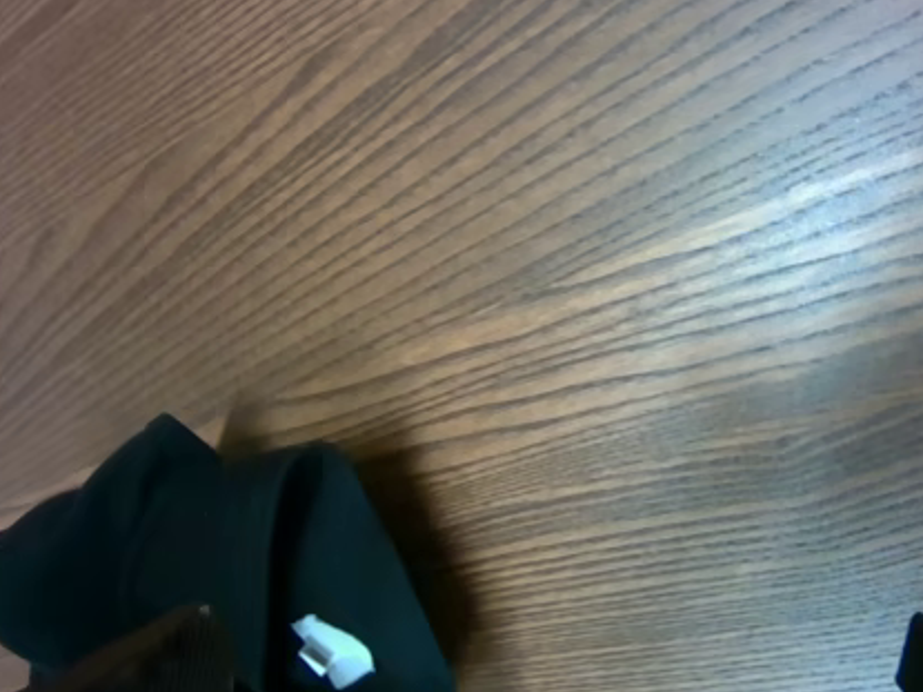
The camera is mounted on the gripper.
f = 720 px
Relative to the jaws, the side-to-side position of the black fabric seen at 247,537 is 11.6 cm to the left.
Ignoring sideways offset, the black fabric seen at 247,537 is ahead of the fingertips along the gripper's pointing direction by 14.1 cm.
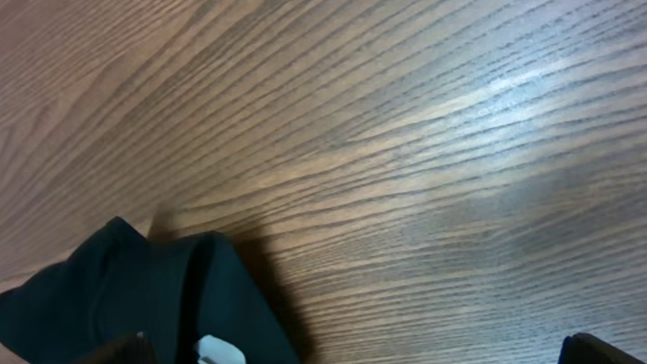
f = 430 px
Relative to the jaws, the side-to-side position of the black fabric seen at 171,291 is 11.5 cm to the left.
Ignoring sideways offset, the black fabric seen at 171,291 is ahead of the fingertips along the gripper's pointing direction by 14.5 cm.
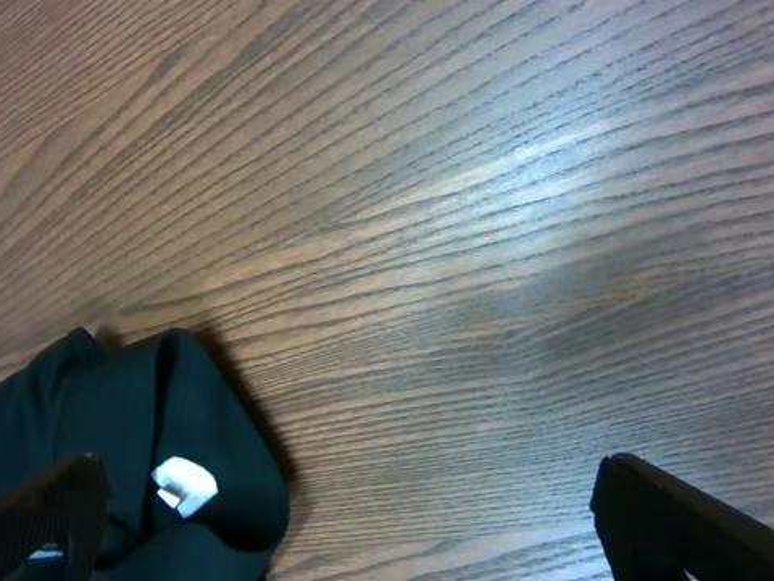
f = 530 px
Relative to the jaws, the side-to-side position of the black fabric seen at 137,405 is 11.3 cm to the left.
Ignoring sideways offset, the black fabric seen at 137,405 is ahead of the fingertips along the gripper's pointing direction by 15.1 cm.
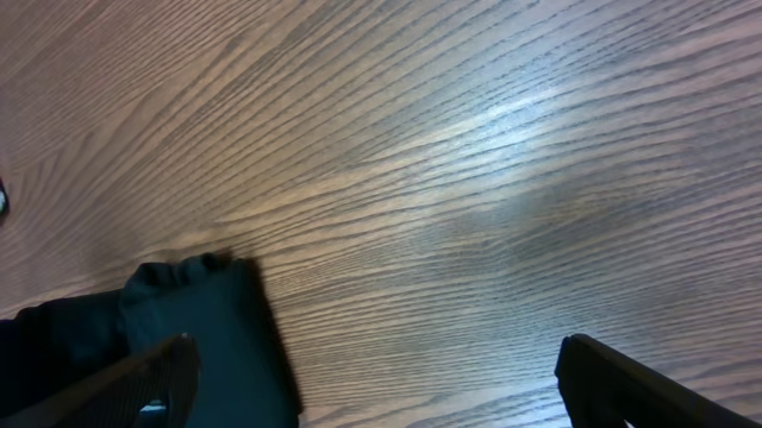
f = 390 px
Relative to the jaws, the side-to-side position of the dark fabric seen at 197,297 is 12.7 cm to the left.
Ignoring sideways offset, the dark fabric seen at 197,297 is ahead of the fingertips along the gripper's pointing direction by 14.7 cm.
